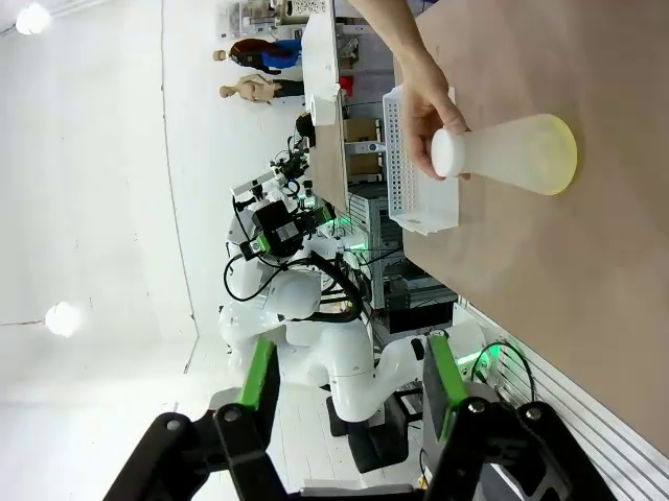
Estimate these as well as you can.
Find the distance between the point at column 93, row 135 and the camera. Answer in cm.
Approx. 387.6 centimeters
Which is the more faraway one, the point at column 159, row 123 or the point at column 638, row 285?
The point at column 159, row 123
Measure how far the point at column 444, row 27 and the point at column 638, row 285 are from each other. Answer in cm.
Approx. 57.0 centimeters
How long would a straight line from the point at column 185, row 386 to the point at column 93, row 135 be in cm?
Approx. 326.8 centimeters
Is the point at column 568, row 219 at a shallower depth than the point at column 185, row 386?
Yes
